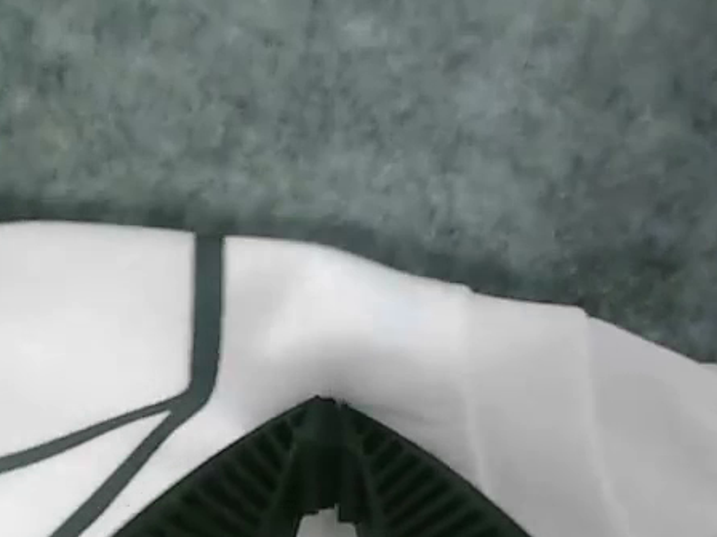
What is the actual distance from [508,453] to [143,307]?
73 millimetres

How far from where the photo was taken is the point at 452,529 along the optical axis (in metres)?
0.096

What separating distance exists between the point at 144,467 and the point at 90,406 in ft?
0.049

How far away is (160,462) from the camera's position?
13.3 cm

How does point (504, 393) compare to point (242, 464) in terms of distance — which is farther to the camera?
point (504, 393)

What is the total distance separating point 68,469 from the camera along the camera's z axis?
131mm

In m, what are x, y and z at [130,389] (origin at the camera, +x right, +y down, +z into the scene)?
(-0.041, 0.022, 0.132)

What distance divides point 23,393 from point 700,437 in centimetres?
12.7

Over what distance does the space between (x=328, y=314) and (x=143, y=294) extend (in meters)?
0.033

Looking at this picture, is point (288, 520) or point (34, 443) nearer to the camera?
point (288, 520)

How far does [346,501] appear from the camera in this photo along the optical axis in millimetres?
119

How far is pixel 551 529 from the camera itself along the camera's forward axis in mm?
133

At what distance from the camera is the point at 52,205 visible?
0.146 meters

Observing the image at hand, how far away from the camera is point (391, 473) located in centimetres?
10.8

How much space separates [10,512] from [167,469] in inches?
1.10

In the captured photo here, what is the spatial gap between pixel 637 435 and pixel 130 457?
9.6 cm

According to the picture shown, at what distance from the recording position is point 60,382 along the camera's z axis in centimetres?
13.0

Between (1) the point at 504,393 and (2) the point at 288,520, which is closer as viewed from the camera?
(2) the point at 288,520

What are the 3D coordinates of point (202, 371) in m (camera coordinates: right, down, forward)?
(-0.029, 0.019, 0.133)

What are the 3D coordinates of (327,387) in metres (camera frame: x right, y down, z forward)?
(-0.006, 0.022, 0.135)

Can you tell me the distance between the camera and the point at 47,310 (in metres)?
0.129
